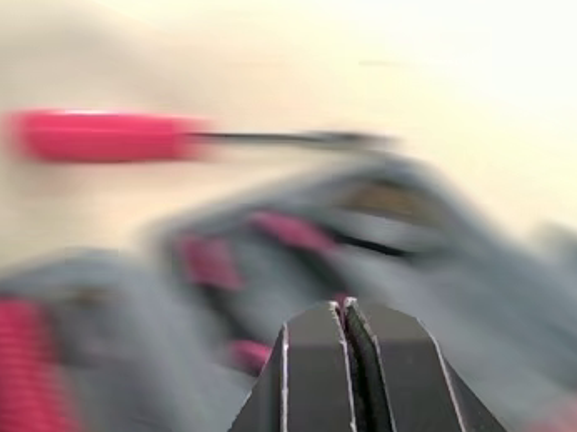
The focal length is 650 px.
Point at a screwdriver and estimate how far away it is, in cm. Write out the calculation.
Location: (47, 134)
Endpoints: (7, 136), (376, 136)
Span in pixels = 376 - 7 = 369 px
Actual span ≈ 17.9 cm
Distance = focal length × actual span / span in pixels = 650 × 17.9 / 369 = 31.5 cm
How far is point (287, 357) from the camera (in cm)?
7.6
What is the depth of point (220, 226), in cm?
25.6
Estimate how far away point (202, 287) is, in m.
0.234
